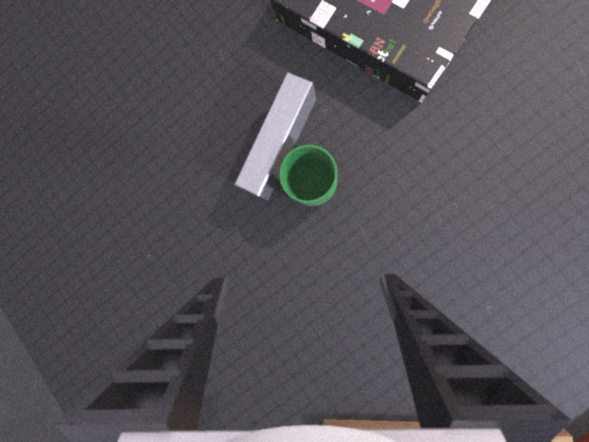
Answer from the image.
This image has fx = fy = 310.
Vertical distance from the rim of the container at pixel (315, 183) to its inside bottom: 3.2 cm
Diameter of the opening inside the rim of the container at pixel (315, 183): 3.4 cm
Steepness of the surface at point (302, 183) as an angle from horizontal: 0 deg
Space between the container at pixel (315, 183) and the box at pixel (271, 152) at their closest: 0.7 cm
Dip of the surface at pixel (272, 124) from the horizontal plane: 0 deg
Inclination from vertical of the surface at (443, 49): 90 deg
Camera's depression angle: 81 deg
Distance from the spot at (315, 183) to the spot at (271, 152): 4.1 cm
